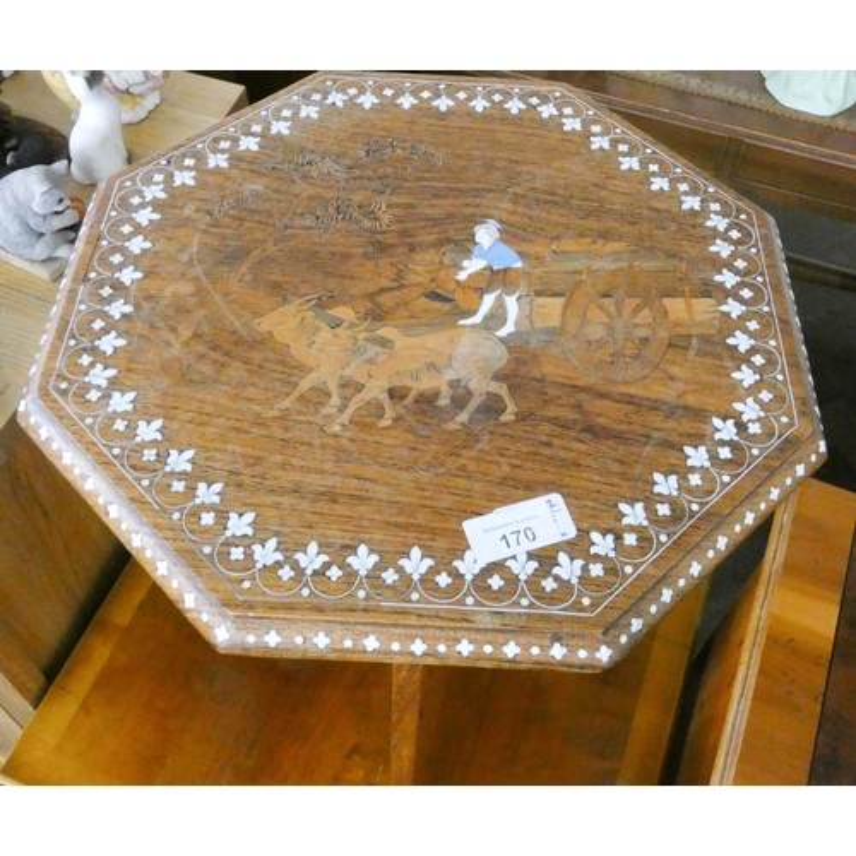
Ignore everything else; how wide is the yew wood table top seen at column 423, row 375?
46.8 cm
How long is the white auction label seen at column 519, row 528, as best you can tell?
5.9 cm
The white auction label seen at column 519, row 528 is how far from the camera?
74.8 cm
